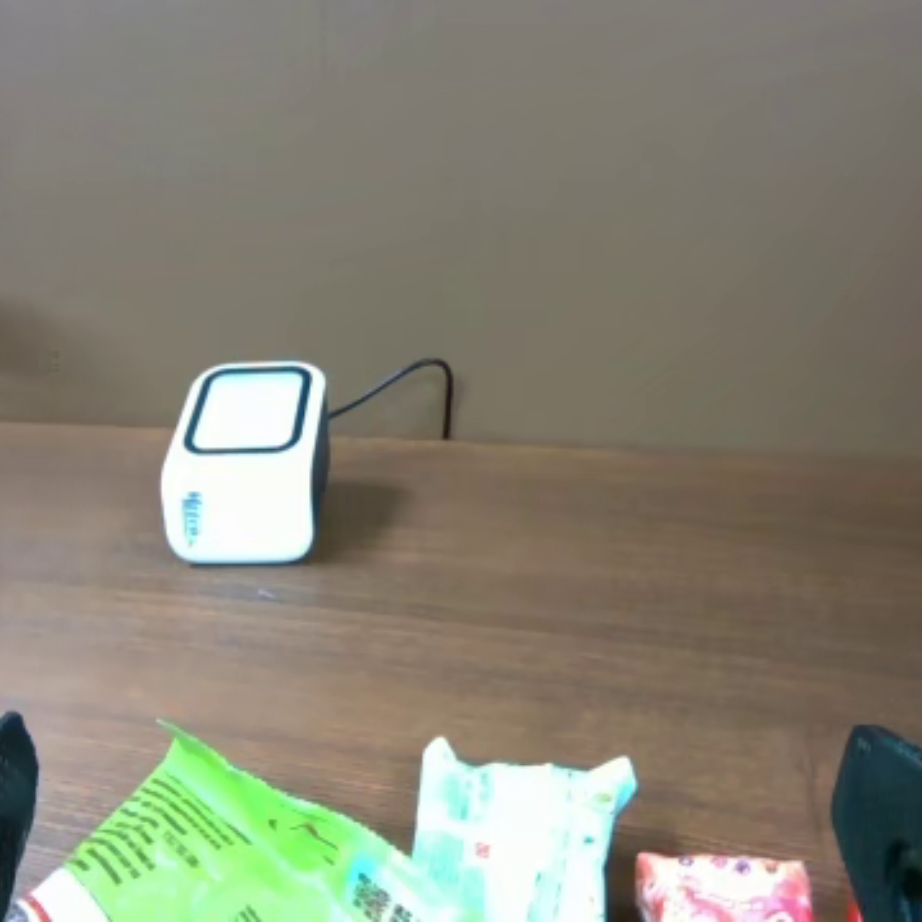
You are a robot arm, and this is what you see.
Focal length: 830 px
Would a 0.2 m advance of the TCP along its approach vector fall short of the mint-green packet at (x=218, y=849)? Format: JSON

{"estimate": false}

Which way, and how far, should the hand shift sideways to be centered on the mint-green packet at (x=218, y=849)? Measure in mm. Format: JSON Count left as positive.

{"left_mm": 69}

